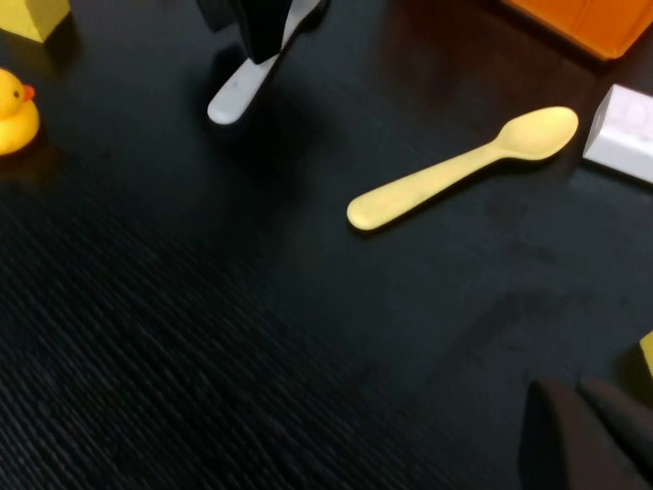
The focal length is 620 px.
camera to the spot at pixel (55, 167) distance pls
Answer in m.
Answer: The camera is 0.371 m from the spot at pixel (55, 167).
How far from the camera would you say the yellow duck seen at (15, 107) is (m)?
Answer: It's 0.353 m away.
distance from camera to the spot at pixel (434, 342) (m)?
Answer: 0.340 m.
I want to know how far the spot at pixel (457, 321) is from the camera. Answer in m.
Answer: Close to 0.347 m.
